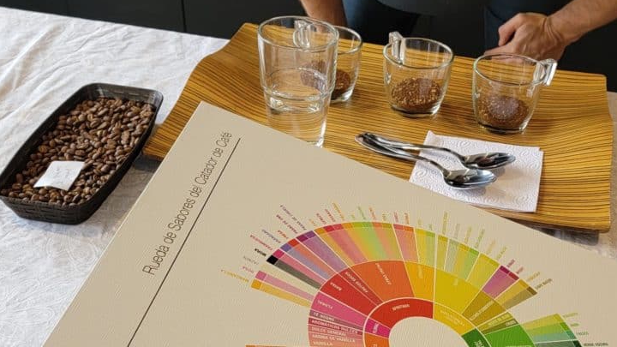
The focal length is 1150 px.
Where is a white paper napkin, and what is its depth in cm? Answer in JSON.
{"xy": [494, 194], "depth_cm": 121.6}
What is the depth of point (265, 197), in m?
1.045
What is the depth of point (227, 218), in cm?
102.1
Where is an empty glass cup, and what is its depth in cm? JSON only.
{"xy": [297, 74], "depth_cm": 127.8}
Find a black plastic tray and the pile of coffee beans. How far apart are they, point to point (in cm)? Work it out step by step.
Black plastic tray: pixel (49, 125), depth ≈ 123.9 cm
Pile of coffee beans: pixel (86, 145), depth ≈ 122.4 cm
Difference across the image ≈ 4.9 cm
Depth difference = 123.9 − 122.4 = 1.5 cm
Straight-line distance = √(difference across the image² + depth difference²) = √(4.9² + 1.5²) = 5.1 cm
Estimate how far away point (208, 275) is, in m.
0.974
